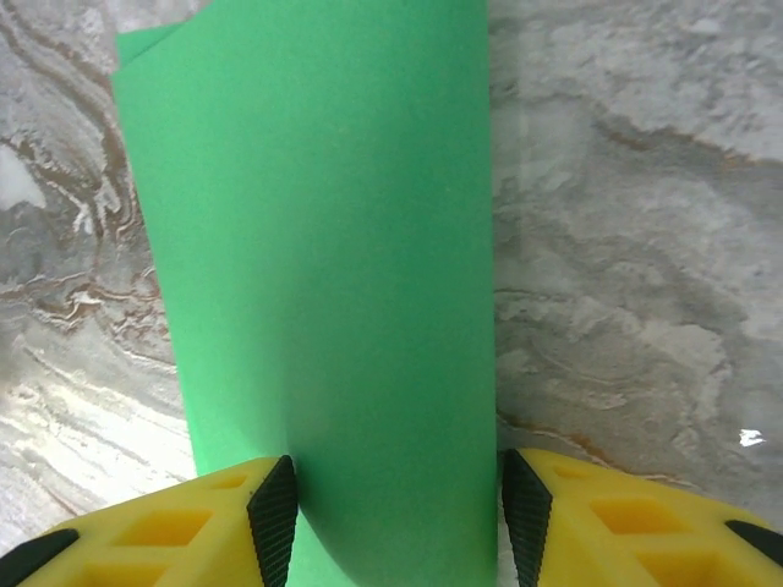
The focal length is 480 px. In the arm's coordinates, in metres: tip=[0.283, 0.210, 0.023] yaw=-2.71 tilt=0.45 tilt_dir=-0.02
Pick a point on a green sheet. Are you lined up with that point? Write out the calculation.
Green sheet: pixel (319, 245)
Spot straight below the gripper: (398, 474)
Error right in the image ≈ -0.014 m
Error up in the image ≈ 0.045 m
Image right, in the arm's axes = (cos(yaw), sin(yaw)) = (cos(-2.71), sin(-2.71)) = (-0.908, -0.418)
Image up, in the arm's axes = (-sin(yaw), cos(yaw)) = (0.418, -0.908)
Move = error right · image right + error up · image up = -0.014 · (-0.908, -0.418) + 0.045 · (0.418, -0.908) = (0.032, -0.035) m
Target = tip + move = (0.283, 0.210) + (0.032, -0.035) = (0.315, 0.175) m
Distance to move = √(0.032² + (-0.035)²) = 0.047 m
Lined up (within 0.02 m)? 0.047 ≥ 0.02, so no
